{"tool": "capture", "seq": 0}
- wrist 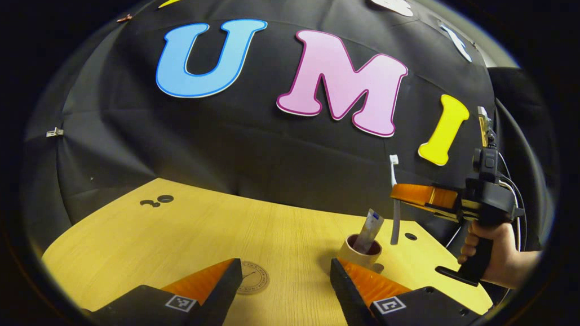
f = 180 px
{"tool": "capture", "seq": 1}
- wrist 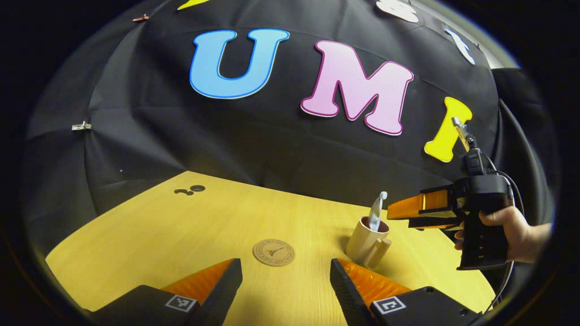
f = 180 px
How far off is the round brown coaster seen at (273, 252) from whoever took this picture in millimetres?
The depth is 328 millimetres.
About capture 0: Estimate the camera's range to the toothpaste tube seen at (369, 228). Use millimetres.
Its depth is about 283 millimetres.
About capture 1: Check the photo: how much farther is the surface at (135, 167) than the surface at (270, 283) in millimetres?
About 290 millimetres.
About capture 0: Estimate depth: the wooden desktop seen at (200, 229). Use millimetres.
I'd say 363 millimetres.
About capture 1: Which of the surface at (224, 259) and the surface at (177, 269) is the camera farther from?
It would be the surface at (224, 259).
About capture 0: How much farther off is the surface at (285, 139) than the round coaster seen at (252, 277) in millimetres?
By about 247 millimetres.
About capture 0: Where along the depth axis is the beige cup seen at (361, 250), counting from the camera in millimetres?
286 millimetres from the camera.
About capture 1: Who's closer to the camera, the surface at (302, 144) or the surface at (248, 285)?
I'd say the surface at (248, 285).
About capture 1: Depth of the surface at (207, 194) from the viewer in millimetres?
532 millimetres.
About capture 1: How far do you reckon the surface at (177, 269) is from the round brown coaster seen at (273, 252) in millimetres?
The distance is about 201 millimetres.
